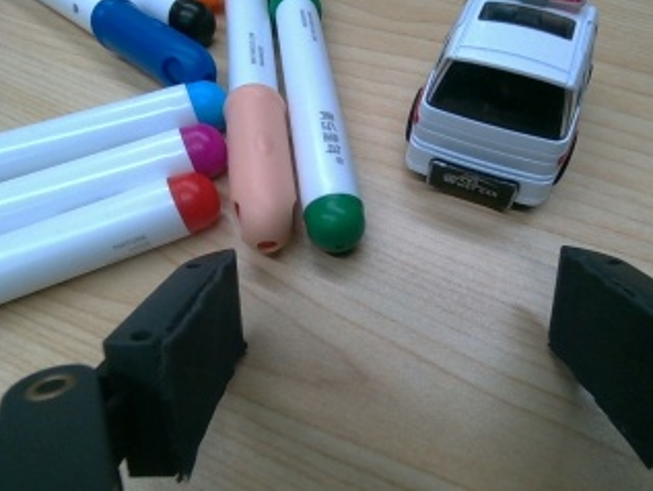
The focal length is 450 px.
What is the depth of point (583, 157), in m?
0.133
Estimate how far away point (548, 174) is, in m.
0.112
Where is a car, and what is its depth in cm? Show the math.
Pixel: (493, 120)
Opposite edges: (429, 78), (580, 111)
Span in pixels = sqrt((580 - 429)**2 + (111 - 78)**2) = 155 px
True span ~ 3.7 cm
Depth = focal length * true span / span in pixels = 450 * 3.7 / 155 = 10.7 cm
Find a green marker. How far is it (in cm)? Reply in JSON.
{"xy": [332, 205], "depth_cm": 10.4}
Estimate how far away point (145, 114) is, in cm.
12.1
